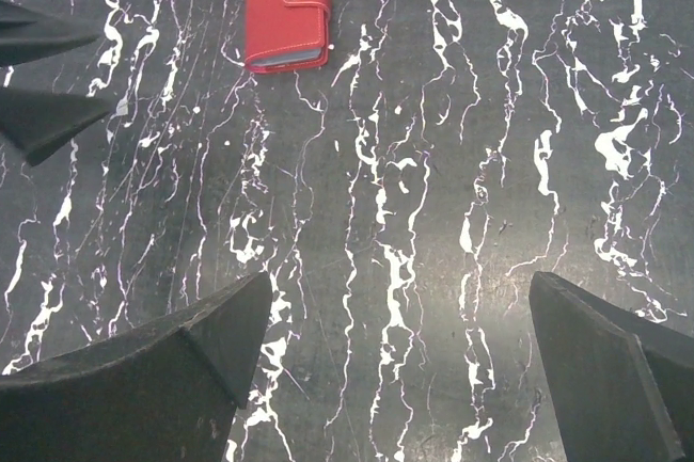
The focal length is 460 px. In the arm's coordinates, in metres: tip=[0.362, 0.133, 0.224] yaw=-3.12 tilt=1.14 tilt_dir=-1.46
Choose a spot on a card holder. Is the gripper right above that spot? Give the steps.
Card holder: pixel (289, 1)
Going straight down, the gripper lands at: (445, 314)
Error right in the picture ≈ -0.121 m
Error up in the picture ≈ 0.266 m
Picture right, in the arm's axes = (cos(yaw), sin(yaw)) = (cos(-3.12), sin(-3.12)) = (-1.000, -0.022)
Picture up, in the arm's axes = (-sin(yaw), cos(yaw)) = (0.022, -1.000)
Move = error right × picture right + error up × picture up = -0.121 × (-1.000, -0.022) + 0.266 × (0.022, -1.000) = (0.127, -0.263) m
New position = tip + move = (0.362, 0.133) + (0.127, -0.263) = (0.489, -0.130) m
Distance to move = √(0.127² + (-0.263)²) = 0.292 m
Lined up (within 0.02 m)? 0.292 ≥ 0.02, so no
